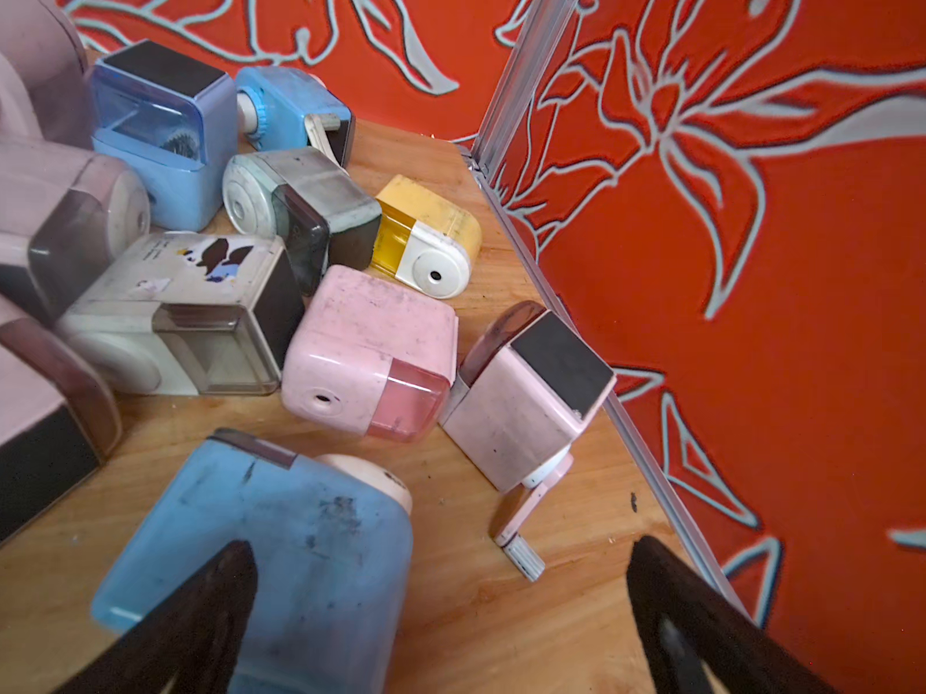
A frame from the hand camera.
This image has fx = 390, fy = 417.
[INFO] distant one of the scuffed blue sharpener @ (288, 95), the blue pencil sharpener @ (164, 99): scuffed blue sharpener
[INFO] grip width for the pink pencil sharpener @ (369, 372) (metres): 0.08
[INFO] the blue pencil sharpener @ (164, 99) ↔ the scuffed blue sharpener @ (288, 95) distance (metres): 0.11
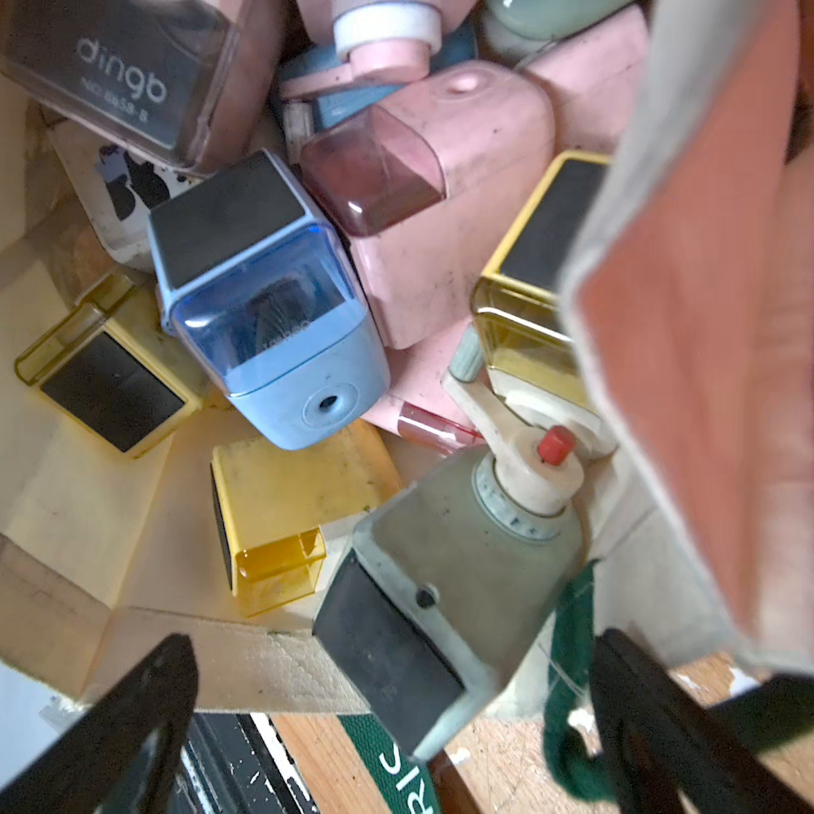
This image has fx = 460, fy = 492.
[INFO] distant one of the yellow sharpener @ (108, 368), the blue pencil sharpener @ (262, 298): yellow sharpener
[INFO] grip width for the blue pencil sharpener @ (262, 298) (metres): 0.05
[INFO] the blue pencil sharpener @ (262, 298) ↔ the yellow sharpener @ (108, 368) distance (metres): 0.09
